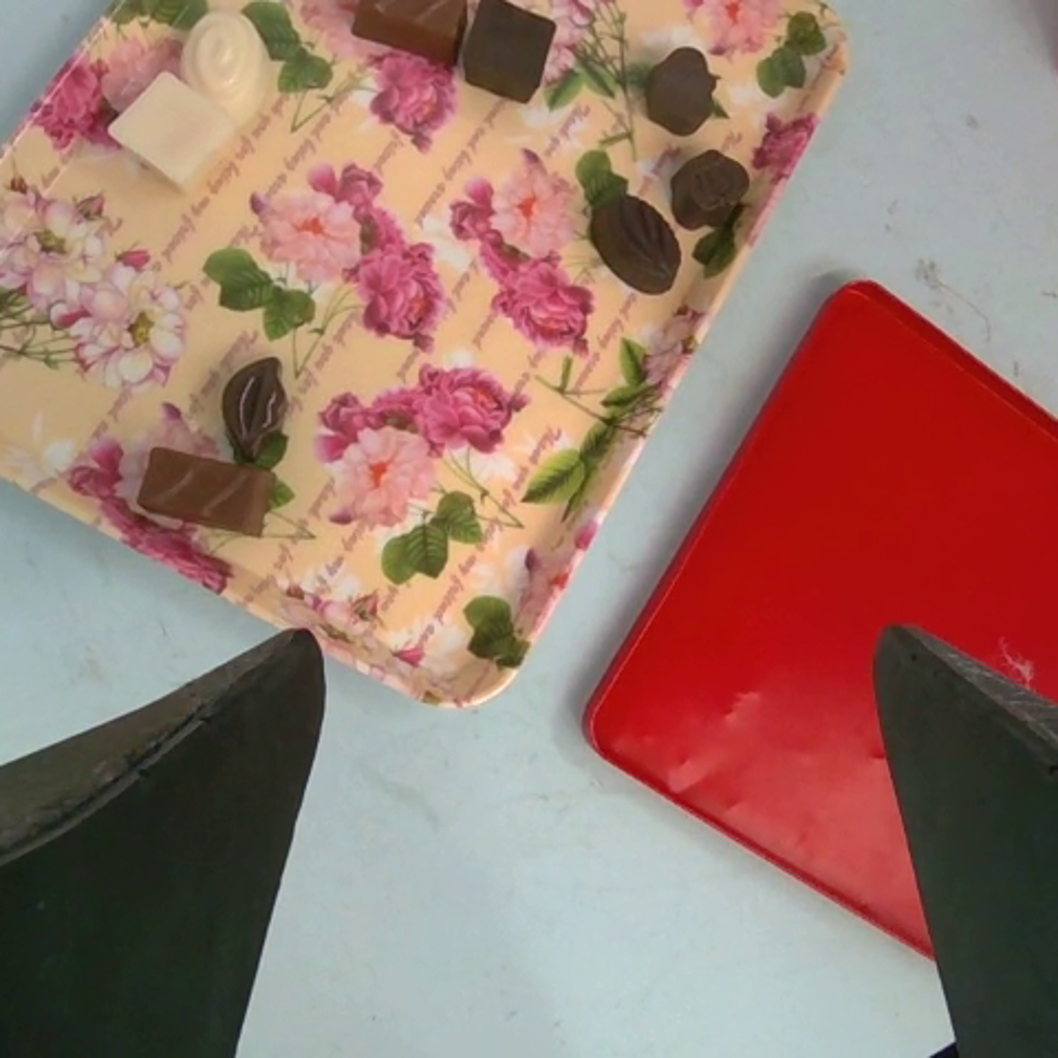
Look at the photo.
Operator: Of right or left, which half of the picture contains the red lid?
Robot: right
Operator: If this photo were printed on thin paper and viewed from the printed side, on which side would the red lid be: right or left?
Robot: right
